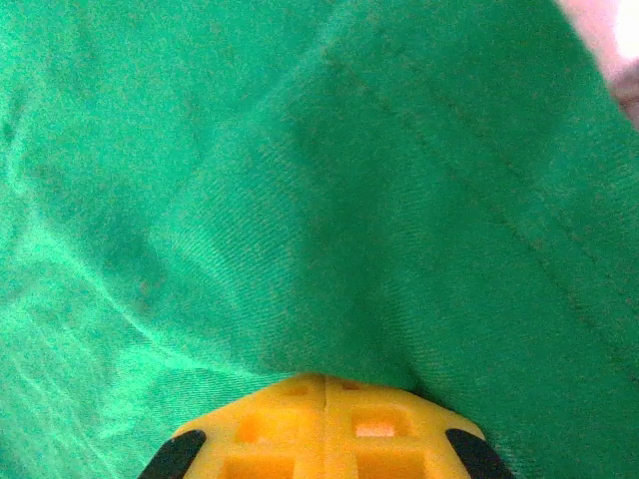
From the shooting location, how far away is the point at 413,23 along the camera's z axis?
0.210 ft

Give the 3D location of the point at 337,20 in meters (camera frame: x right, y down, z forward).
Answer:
(0.003, -0.040, 0.070)

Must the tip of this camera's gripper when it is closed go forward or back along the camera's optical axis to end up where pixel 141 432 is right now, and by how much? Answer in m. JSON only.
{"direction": "forward", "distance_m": 0.042}

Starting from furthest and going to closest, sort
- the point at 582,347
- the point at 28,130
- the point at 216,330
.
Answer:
1. the point at 28,130
2. the point at 216,330
3. the point at 582,347

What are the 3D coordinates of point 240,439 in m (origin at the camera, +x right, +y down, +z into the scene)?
(-0.014, 0.034, 0.066)

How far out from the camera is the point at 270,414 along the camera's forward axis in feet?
0.235

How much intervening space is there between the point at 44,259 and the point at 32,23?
0.078m

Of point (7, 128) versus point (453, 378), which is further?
point (7, 128)

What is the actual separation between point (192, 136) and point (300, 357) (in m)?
0.058

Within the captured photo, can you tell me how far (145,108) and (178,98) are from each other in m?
0.013

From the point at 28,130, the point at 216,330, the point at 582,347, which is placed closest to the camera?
the point at 582,347

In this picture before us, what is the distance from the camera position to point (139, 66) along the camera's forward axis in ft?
0.325

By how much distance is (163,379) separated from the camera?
0.123 metres

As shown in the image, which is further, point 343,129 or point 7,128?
point 7,128

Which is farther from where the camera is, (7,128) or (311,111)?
(7,128)

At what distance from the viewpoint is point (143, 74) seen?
0.324 feet

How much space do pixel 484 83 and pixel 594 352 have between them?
4.7cm

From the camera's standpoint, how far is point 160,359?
121mm

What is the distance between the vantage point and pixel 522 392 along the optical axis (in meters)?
0.066

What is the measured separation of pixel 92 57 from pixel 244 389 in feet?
0.328

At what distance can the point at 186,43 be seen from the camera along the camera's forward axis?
90 millimetres

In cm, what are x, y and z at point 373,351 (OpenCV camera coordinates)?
(1.0, 2.2, 7.5)

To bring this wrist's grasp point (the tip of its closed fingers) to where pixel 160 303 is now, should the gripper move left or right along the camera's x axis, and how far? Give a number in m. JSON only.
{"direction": "left", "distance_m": 0.042}

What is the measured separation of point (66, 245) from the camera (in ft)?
0.380

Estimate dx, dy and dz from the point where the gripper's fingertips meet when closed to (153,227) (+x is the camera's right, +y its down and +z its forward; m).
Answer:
(-0.046, -0.039, 0.012)

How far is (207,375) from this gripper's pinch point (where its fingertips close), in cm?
3.8

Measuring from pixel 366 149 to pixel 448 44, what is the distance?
2.1 cm
